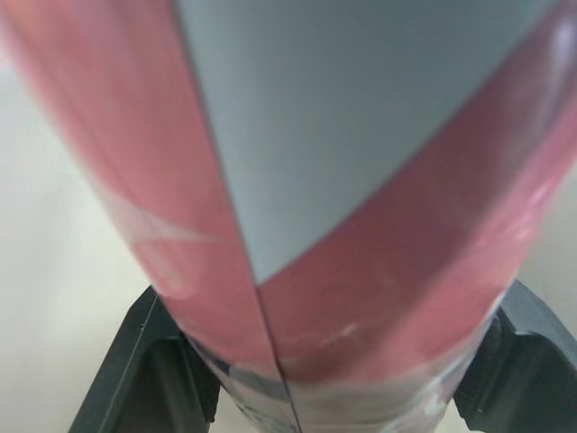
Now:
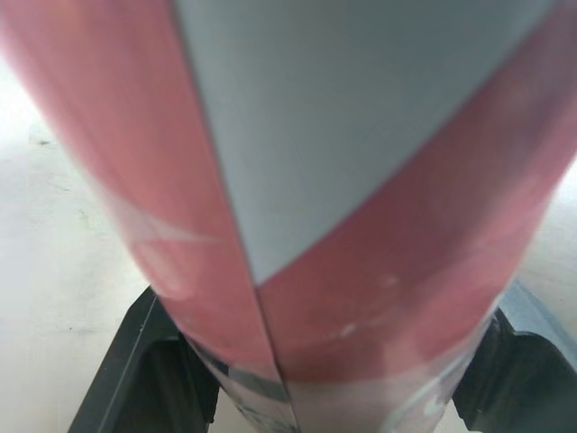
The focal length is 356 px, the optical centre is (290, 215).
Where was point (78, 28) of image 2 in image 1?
out of view
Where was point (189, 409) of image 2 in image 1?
on the gripper
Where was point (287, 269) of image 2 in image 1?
moved
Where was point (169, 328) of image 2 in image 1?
on the gripper
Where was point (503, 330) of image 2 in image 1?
on the gripper
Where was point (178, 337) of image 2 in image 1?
on the gripper
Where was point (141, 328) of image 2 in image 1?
on the gripper
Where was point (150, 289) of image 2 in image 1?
on the gripper
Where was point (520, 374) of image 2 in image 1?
on the gripper
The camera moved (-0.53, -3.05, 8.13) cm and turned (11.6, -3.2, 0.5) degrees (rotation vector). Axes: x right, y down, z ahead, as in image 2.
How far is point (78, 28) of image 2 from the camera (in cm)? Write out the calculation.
Match in image 1: out of view, so can't triangulate
Depth ≈ 5.6 cm
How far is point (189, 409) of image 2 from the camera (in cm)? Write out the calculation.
Match in image 1: it moves with the camera, so can't triangulate
Depth ≈ 6.8 cm
